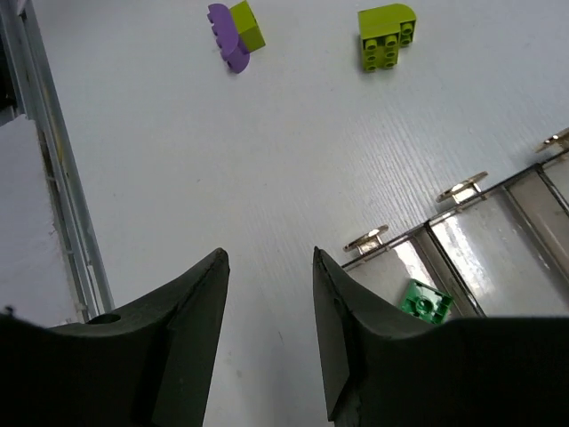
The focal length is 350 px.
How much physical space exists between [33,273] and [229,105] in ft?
0.94

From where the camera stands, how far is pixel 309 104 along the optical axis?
338mm

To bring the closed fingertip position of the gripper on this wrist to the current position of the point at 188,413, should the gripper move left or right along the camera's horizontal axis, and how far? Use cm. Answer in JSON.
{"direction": "left", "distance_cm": 1.9}

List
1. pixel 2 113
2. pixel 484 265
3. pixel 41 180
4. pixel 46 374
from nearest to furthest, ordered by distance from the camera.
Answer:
pixel 46 374, pixel 484 265, pixel 41 180, pixel 2 113

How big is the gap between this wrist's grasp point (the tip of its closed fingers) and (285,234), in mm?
176

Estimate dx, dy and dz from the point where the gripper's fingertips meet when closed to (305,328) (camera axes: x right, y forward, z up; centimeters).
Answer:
(2.4, 15.9, -8.1)

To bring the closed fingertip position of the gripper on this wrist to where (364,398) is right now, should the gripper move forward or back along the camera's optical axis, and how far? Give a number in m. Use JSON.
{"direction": "back", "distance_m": 0.084}

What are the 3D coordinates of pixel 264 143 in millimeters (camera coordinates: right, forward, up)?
(-20, 344, 74)

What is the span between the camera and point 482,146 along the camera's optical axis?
0.29m

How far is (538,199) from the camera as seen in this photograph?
270 mm

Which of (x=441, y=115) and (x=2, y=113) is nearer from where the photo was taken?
(x=441, y=115)

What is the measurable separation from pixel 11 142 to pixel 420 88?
1.555ft

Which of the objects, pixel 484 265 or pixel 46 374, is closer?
pixel 46 374

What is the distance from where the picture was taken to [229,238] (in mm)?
339

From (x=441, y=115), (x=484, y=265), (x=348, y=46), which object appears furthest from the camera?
(x=348, y=46)

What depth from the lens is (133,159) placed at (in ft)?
1.25

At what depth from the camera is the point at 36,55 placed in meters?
0.45

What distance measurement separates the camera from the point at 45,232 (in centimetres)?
39.0

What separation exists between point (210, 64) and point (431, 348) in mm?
391

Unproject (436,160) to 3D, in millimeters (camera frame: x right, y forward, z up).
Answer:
(131, 301, 50)

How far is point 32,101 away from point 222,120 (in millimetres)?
268

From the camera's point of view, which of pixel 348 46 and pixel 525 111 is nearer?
pixel 525 111

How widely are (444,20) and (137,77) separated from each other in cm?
32.6

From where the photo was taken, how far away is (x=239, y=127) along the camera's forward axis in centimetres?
35.3

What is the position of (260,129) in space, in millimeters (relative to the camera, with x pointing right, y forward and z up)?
(-24, 347, 89)

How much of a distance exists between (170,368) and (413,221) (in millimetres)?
262

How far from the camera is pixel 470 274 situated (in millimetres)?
281
